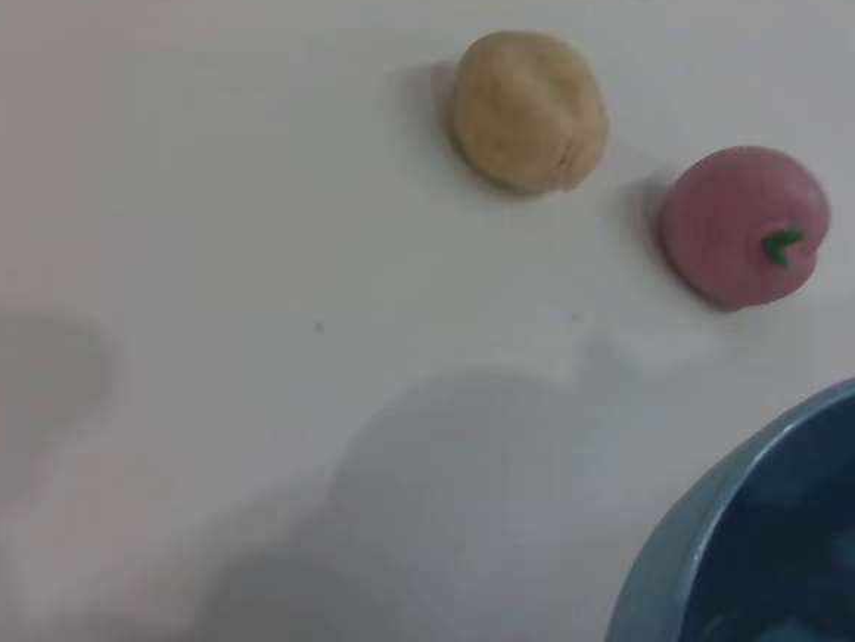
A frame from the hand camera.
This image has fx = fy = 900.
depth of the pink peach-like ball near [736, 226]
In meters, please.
0.362 m

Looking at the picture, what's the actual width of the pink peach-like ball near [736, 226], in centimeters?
6.5 cm

